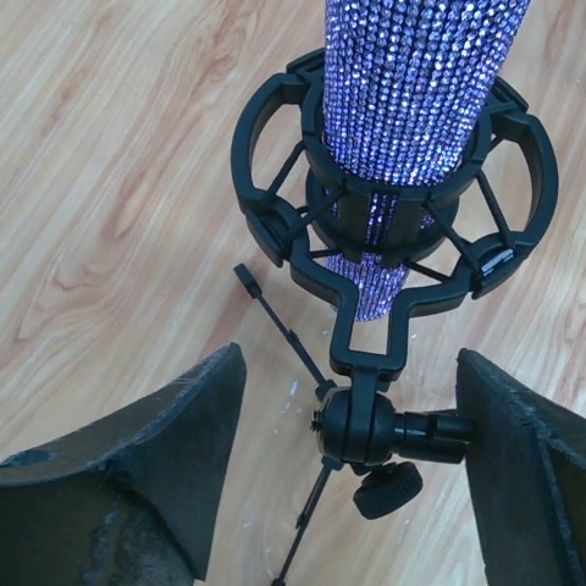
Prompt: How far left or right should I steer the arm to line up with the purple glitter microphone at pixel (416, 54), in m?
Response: 0.014 m right

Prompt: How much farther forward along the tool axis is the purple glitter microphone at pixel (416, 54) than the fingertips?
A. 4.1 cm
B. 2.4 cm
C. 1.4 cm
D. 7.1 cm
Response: B.

